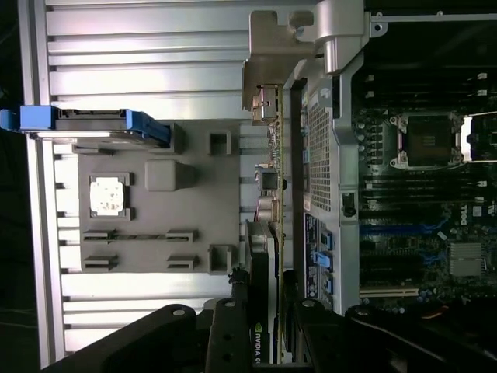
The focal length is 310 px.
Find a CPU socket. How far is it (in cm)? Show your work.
Location: (429, 136)
Opposite edges: (397, 141), (460, 141)
Size in pixels = 460 - 397 = 63 px
Real size ≈ 8.2 cm
Distance from the camera = focal length · real size / size in pixels = 310 · 8.2 / 63 = 40.3 cm
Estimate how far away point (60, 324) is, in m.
0.433
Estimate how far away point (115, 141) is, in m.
0.296
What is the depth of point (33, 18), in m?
0.414
